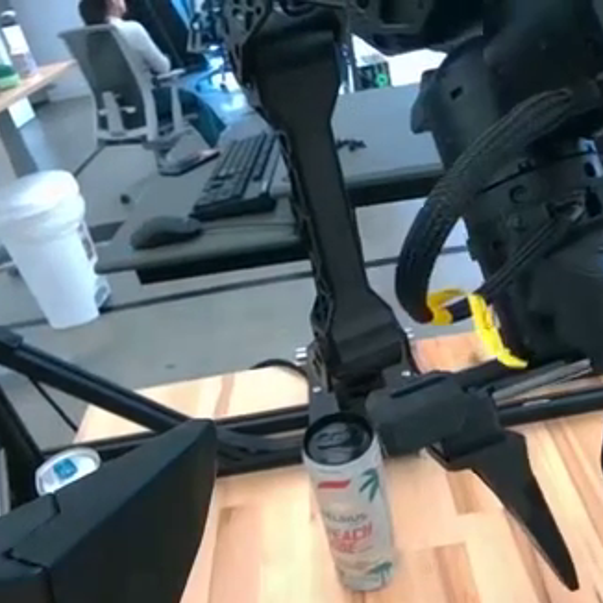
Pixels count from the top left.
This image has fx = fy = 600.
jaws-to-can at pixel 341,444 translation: Left: 23 mm, down: 170 mm, forward: 283 mm.
